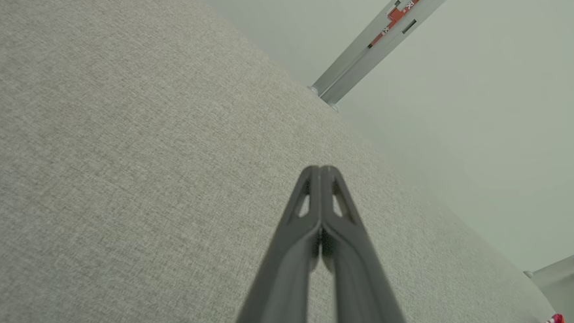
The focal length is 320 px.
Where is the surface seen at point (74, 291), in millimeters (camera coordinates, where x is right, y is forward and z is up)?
(-93, 144, -57)

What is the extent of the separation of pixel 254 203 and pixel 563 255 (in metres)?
1.218

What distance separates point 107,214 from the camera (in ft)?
0.554

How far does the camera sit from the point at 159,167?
20.1 centimetres

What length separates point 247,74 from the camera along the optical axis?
0.334 meters

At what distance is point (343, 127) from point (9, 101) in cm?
32.6

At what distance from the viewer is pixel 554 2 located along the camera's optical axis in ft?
1.861

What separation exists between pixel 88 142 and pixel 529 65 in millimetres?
811

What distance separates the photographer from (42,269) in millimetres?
142

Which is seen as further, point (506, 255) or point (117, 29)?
point (506, 255)

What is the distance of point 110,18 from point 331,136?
0.237 m

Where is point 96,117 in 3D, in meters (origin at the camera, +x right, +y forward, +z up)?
(-0.113, 0.196, 0.026)

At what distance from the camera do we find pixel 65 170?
169 millimetres

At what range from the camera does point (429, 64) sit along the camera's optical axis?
682 mm

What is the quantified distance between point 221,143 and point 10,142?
12.2cm

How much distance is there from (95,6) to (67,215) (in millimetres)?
181

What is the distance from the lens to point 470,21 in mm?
618

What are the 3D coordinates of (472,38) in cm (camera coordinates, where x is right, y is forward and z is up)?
(39.0, 63.4, 26.0)

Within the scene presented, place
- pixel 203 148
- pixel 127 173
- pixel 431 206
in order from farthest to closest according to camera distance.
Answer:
pixel 431 206 > pixel 203 148 > pixel 127 173

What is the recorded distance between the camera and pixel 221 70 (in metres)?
0.306

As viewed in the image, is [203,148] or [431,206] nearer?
[203,148]

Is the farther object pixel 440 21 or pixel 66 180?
pixel 440 21

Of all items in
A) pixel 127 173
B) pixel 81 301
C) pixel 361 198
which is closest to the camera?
pixel 81 301
